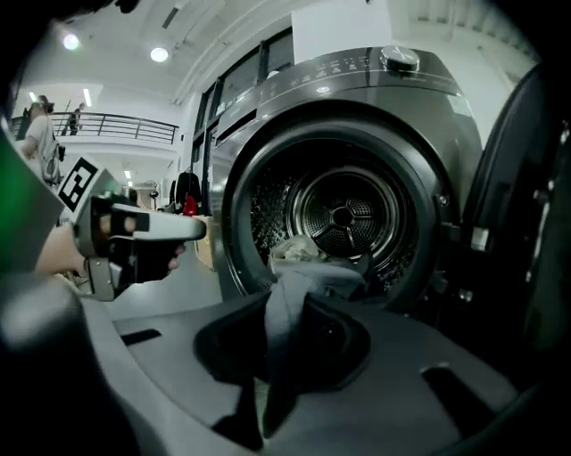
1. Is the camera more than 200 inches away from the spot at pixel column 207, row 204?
no
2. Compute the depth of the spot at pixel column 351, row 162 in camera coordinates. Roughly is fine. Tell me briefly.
22 inches.
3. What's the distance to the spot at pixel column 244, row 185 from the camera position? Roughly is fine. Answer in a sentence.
The depth is 12 inches.
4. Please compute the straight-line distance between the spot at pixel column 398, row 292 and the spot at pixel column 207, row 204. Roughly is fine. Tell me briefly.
About 133 inches, straight-line.
